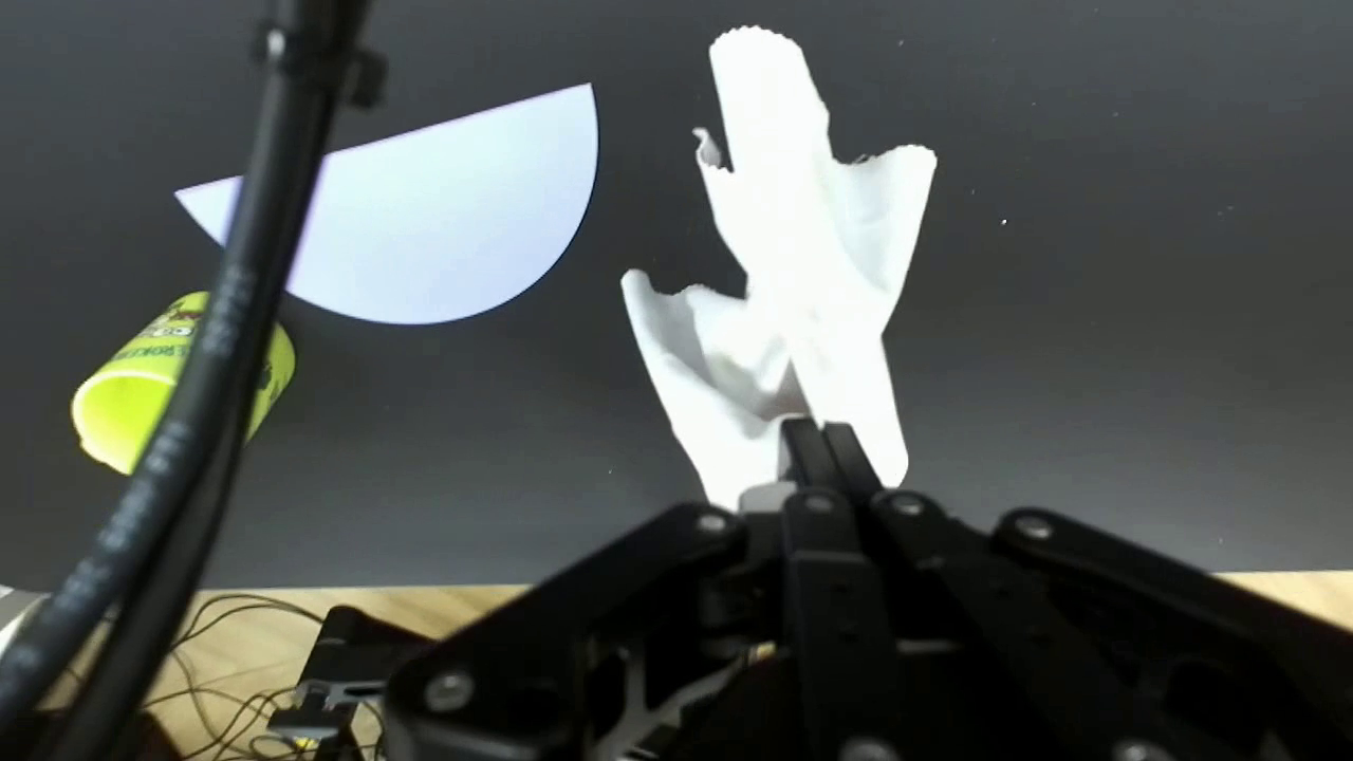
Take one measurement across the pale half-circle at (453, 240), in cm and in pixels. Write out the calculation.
Real span ≈ 12.1 cm
Endpoints: (423, 128), (474, 314)
Span in the image = √((474 − 423)² + (314 − 128)²) = 193 px
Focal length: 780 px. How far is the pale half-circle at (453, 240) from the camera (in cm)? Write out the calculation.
Depth = focal length × real span ÷ span in the image = 780 × 12.1 ÷ 193 = 48.9 cm
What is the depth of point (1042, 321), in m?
0.525
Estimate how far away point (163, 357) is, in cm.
44.2
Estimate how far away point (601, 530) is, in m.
0.635
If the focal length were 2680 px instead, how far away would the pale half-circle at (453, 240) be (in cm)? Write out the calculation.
Depth = focal length × real span ÷ span in the image = 2680 × 12.1 ÷ 193 = 168.0 cm
